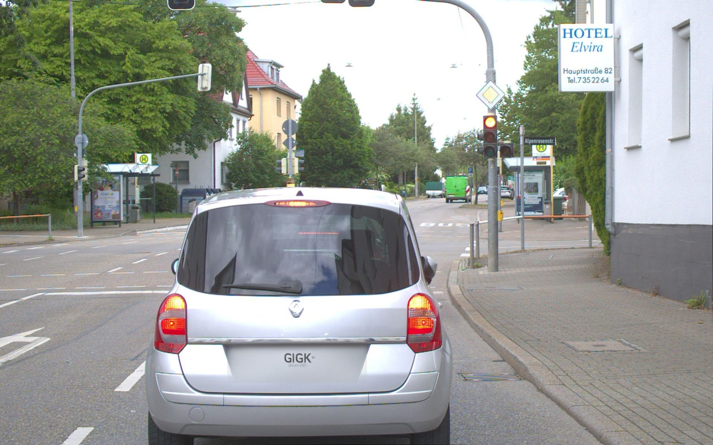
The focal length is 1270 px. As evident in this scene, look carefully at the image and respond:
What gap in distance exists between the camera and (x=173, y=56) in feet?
218

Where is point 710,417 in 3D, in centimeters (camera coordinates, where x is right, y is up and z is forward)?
(236, -131, 842)

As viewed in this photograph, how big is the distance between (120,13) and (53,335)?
54547mm

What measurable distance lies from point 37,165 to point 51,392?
43.7 metres

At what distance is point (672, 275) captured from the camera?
55.0 feet

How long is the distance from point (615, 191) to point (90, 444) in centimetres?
1320

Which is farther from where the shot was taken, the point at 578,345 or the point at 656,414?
the point at 578,345

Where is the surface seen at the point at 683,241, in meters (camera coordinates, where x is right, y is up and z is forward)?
(4.15, -0.30, 16.05)

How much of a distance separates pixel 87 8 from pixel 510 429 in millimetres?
60406

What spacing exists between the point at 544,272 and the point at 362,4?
607 centimetres

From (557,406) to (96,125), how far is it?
151 feet

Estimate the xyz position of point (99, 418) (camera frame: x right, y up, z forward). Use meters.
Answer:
(-1.76, -1.38, 8.80)

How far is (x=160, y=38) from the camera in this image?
6662 cm

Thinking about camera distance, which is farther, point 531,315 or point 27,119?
point 27,119

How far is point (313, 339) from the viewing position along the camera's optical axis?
6.51 meters

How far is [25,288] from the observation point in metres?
22.0

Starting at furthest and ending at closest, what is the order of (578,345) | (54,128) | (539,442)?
(54,128) → (578,345) → (539,442)

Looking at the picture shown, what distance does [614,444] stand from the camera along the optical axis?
7761 mm

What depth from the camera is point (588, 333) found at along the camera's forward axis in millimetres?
13359

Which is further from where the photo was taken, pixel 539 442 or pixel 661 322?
pixel 661 322

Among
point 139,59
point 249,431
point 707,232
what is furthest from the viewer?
point 139,59

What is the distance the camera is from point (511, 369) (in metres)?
11.3

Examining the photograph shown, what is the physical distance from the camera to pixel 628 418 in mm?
8559
